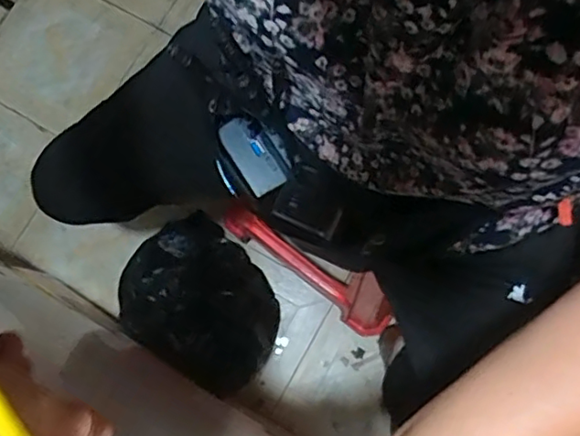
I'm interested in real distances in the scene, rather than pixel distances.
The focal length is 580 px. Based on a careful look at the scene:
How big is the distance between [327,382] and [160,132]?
63.1 centimetres

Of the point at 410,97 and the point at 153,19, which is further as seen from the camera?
the point at 153,19

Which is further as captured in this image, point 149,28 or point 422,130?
point 149,28

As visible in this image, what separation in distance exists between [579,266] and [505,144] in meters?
0.327

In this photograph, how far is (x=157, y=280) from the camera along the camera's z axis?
3.523 ft

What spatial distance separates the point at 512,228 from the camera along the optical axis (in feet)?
1.588

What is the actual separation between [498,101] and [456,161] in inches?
1.97

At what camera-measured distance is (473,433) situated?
30.4 cm

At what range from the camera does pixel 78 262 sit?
1.178 meters

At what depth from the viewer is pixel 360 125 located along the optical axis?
1.142ft

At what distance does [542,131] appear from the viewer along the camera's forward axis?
274mm

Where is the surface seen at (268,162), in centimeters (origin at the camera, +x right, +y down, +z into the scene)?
(-1.8, -4.6, 48.1)

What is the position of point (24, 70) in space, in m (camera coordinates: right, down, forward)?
(-0.588, -0.325, 1.288)

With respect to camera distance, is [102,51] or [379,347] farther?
[102,51]

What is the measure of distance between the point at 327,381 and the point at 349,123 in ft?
2.741

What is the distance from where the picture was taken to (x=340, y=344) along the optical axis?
1116 millimetres

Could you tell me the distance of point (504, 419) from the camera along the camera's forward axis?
11.88 inches

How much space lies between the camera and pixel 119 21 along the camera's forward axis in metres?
1.322

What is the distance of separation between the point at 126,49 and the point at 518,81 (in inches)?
46.93

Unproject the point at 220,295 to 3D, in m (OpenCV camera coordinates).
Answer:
(-0.122, 0.137, 1.029)

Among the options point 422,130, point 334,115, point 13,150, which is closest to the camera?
point 422,130

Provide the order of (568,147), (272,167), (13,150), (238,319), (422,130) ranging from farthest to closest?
(13,150), (238,319), (272,167), (422,130), (568,147)

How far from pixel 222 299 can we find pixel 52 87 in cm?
63.7
